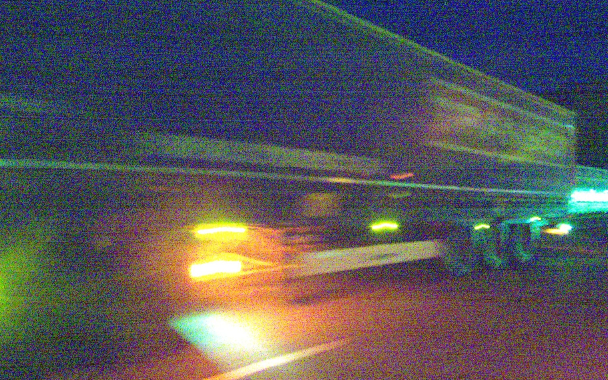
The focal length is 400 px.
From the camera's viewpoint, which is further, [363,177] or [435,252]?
[435,252]

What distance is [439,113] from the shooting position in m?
6.69

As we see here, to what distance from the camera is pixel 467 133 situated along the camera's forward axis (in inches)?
284

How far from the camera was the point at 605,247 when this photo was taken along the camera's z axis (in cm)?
1163

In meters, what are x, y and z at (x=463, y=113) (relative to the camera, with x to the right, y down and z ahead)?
(2.96, -1.37, 7.19)

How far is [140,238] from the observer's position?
4273mm

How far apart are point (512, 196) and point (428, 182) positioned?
10.1 feet

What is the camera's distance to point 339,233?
5.78 metres

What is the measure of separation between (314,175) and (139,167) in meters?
2.07

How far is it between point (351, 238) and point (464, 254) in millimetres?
2744

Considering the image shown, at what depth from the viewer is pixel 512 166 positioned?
27.5ft

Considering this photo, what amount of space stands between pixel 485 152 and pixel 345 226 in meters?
3.78

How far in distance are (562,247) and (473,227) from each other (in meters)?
6.13

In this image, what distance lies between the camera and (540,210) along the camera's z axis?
910cm

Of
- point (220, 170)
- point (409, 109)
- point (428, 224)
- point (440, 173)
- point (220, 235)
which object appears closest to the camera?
point (220, 170)

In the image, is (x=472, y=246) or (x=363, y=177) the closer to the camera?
(x=363, y=177)

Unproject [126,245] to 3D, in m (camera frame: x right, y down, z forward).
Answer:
(-1.70, 0.52, 3.95)

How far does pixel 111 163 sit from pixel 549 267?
839cm

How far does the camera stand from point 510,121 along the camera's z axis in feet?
27.3

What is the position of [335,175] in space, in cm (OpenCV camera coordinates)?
(43, -18, 519)

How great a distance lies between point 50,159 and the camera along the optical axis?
3.36 m

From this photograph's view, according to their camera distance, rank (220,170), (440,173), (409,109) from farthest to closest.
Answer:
(440,173), (409,109), (220,170)
